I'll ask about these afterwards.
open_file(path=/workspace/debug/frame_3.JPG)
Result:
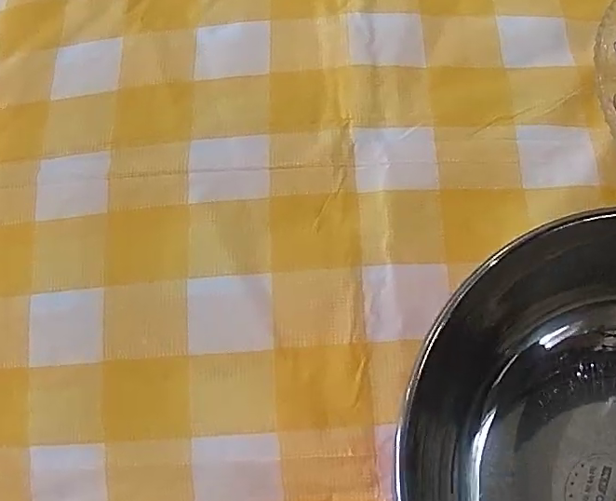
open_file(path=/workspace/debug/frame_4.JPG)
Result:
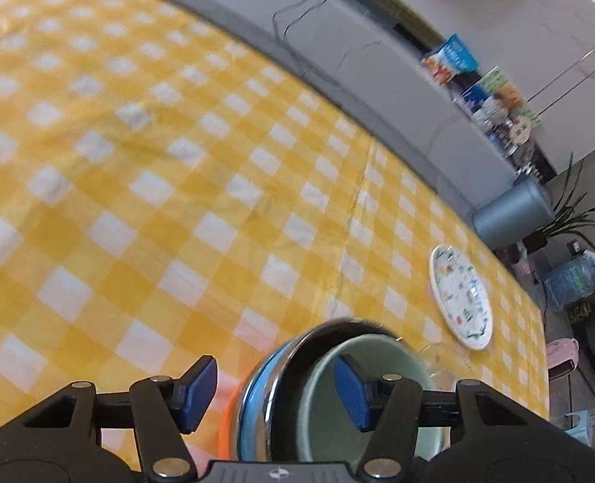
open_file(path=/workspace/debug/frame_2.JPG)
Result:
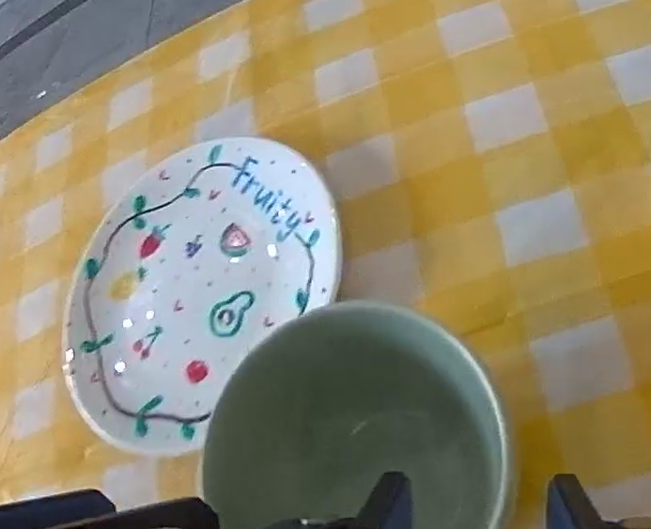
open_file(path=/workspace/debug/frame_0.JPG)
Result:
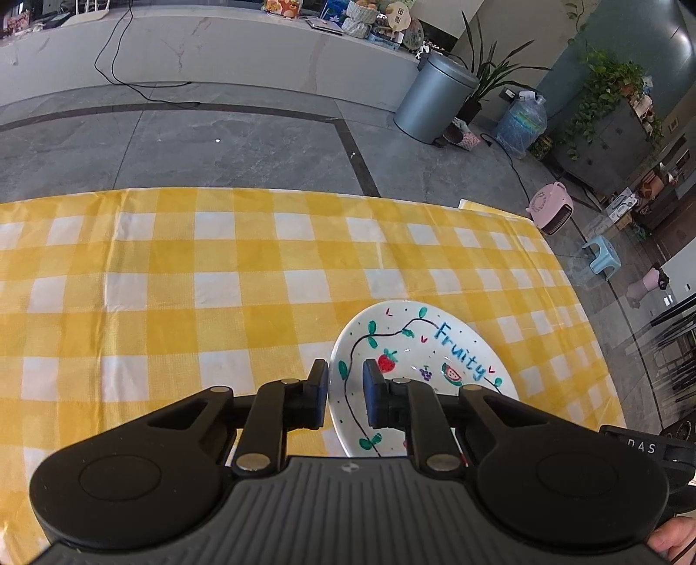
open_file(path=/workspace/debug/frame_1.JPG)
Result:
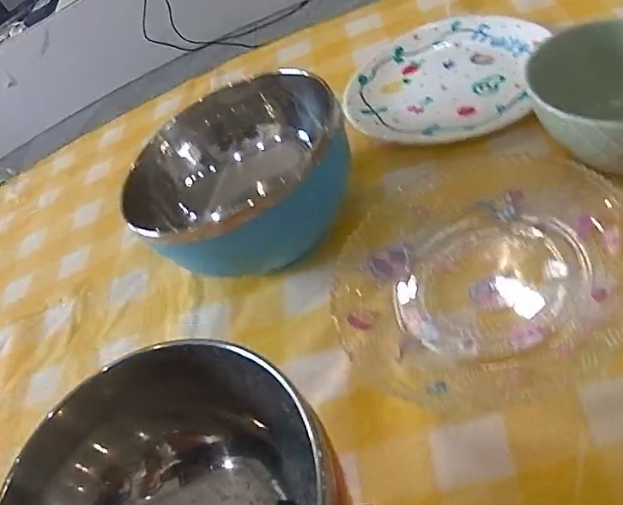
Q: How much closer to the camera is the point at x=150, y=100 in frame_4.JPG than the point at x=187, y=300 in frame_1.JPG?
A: 6.0 centimetres.
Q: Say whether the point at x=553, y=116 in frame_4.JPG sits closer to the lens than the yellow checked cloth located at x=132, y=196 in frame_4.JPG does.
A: No.
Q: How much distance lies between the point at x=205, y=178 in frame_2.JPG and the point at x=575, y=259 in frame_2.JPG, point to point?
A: 17.5 centimetres.
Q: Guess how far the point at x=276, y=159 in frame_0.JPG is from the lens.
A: 91.8 centimetres.
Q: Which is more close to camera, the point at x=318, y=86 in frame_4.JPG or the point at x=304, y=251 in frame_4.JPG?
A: The point at x=304, y=251 in frame_4.JPG.
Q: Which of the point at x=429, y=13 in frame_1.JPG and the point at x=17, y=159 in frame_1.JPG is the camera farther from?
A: The point at x=17, y=159 in frame_1.JPG.
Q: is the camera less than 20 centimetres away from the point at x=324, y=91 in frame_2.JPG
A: No.
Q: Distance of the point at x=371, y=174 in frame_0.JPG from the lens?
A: 105.4 centimetres.
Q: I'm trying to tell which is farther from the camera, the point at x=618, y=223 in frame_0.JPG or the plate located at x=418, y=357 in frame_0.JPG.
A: The point at x=618, y=223 in frame_0.JPG.
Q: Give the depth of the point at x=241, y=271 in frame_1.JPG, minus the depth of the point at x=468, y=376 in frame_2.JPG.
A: 13.6 centimetres.
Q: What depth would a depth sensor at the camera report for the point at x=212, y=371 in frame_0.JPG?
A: 17.2 centimetres.
